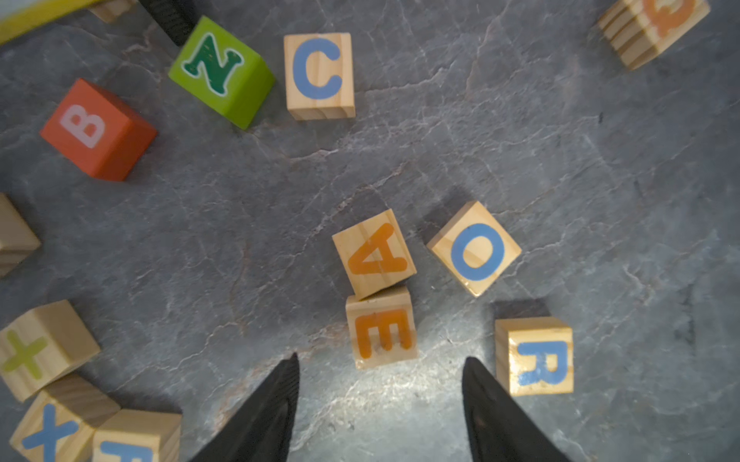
1. With depth held fixed, what translation aligns the gripper with the block at x=374, y=253 (meters)? Format: JSON Count right and up as positive.
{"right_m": 0.001, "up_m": 0.026}
2. Checking: how far is the block at x=374, y=253 from my camera right now (meters)? Format: JSON
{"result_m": 0.116}
